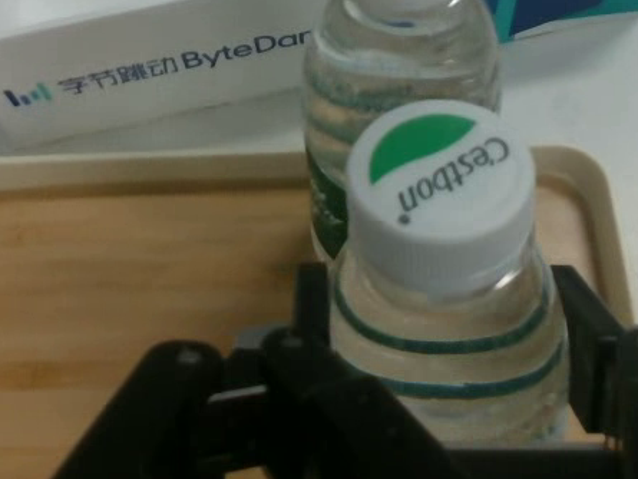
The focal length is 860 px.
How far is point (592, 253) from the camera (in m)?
0.349
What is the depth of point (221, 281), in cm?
36.1
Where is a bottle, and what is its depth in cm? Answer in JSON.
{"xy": [406, 36], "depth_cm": 21.2}
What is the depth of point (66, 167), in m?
0.375
